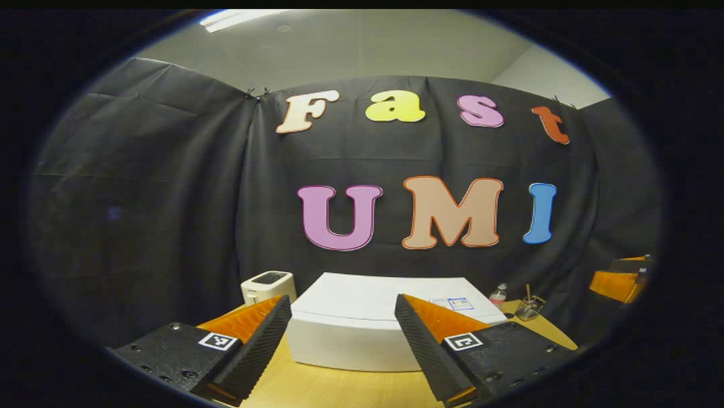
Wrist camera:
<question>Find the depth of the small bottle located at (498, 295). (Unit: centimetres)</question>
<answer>51.1cm</answer>
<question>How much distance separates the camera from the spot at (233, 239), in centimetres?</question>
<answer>80.5cm</answer>
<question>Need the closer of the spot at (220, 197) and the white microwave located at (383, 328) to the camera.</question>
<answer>the white microwave located at (383, 328)</answer>
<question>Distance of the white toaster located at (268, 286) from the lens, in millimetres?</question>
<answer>597mm</answer>
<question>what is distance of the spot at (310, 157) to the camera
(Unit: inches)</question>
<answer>31.2in</answer>
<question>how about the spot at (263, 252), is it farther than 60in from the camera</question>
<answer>no</answer>
